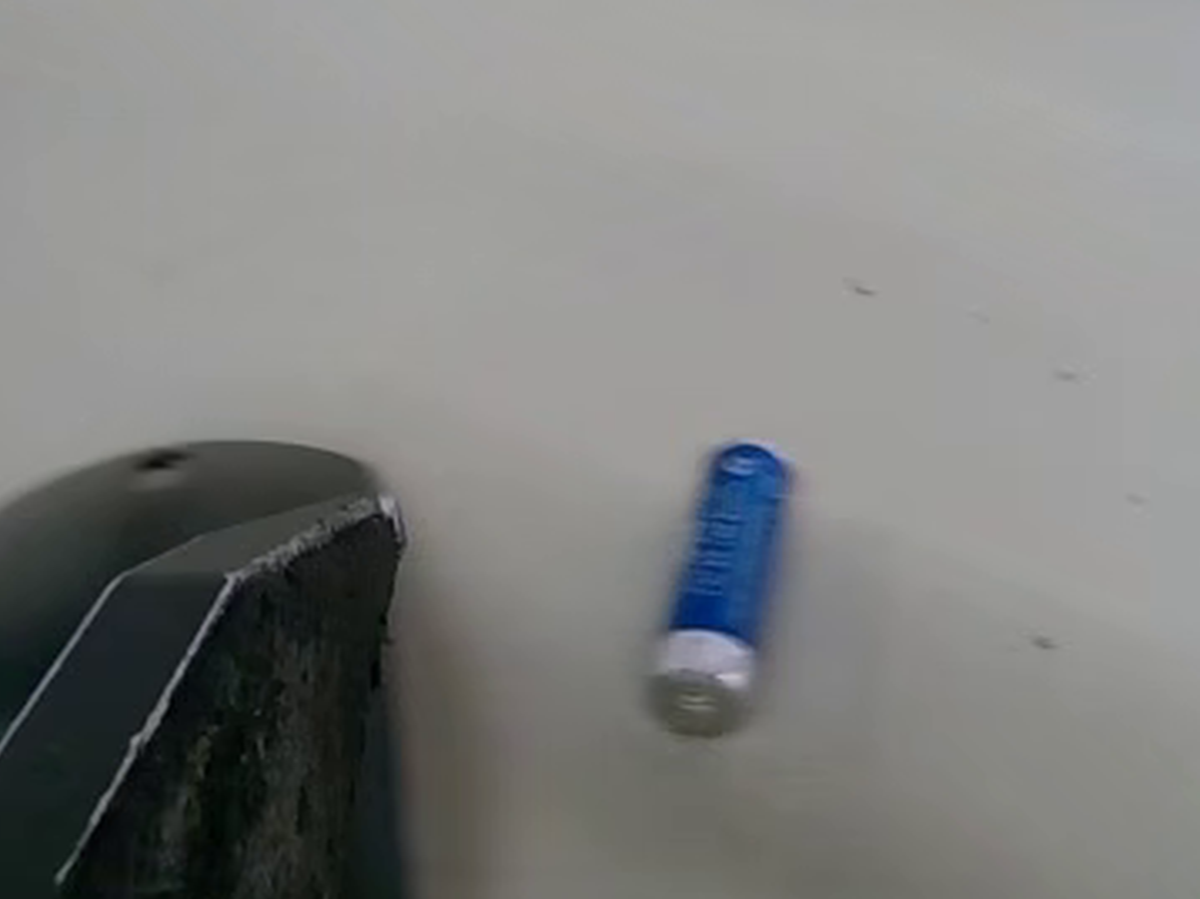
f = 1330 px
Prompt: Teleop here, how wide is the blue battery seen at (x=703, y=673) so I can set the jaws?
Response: 1.3 centimeters

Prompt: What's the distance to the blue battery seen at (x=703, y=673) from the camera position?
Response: 17.6 centimeters

